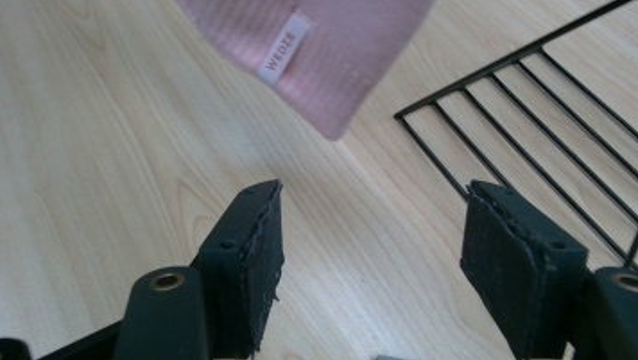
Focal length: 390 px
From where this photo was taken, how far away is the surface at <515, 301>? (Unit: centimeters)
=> 7.2 centimeters.
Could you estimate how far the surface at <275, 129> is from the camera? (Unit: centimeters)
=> 28.3 centimeters.
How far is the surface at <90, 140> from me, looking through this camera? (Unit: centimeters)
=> 27.4 centimeters.
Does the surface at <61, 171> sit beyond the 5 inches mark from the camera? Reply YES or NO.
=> YES.
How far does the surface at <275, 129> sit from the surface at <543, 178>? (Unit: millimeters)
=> 196 millimeters.
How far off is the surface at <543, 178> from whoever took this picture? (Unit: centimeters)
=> 26.9 centimeters.
